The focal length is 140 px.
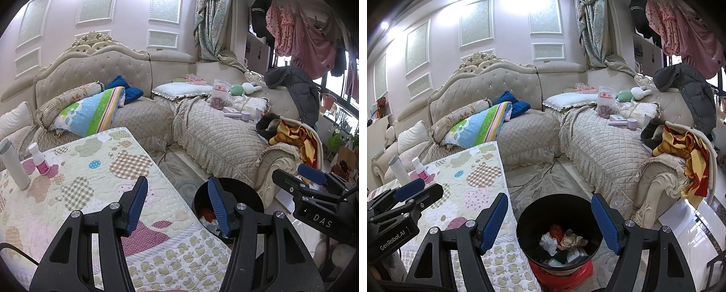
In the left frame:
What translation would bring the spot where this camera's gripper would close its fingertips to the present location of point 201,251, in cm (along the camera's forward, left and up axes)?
(7.1, -4.5, -15.9)

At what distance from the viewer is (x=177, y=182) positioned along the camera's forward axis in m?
0.993

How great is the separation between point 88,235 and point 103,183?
297 millimetres

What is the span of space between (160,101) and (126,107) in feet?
1.391

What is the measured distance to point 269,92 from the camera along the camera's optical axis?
1.051 m

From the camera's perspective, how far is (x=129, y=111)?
3.452 feet

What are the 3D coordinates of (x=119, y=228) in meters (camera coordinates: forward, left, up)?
(0.063, 0.033, -0.046)

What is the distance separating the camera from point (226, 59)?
1362mm

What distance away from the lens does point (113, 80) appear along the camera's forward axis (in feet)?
3.998

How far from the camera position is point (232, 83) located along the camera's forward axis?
1.408 meters

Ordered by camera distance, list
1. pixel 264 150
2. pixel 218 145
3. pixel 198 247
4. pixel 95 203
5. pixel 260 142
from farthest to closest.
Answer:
1. pixel 218 145
2. pixel 260 142
3. pixel 264 150
4. pixel 95 203
5. pixel 198 247

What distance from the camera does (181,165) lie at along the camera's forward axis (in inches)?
45.30

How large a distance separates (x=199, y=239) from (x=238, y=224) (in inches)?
8.06

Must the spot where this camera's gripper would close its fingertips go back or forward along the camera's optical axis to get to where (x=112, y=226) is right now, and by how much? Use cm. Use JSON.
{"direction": "back", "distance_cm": 7.0}

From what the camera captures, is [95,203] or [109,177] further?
[109,177]

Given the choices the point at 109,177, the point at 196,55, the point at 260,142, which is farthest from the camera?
the point at 196,55

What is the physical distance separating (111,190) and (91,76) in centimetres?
136.6

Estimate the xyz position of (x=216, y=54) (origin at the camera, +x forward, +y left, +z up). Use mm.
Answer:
(1416, -486, 1156)

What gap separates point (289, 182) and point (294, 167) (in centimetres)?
56.0

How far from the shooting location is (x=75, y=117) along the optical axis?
773mm

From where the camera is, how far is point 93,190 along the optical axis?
296 millimetres

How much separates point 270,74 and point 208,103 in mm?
724

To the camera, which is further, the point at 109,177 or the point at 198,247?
the point at 109,177

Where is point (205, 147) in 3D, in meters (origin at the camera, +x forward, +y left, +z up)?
(0.982, -0.203, -0.005)

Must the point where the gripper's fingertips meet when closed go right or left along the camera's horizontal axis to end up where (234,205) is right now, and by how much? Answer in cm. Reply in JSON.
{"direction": "right", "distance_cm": 3.8}

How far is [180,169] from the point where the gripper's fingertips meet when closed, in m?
0.996
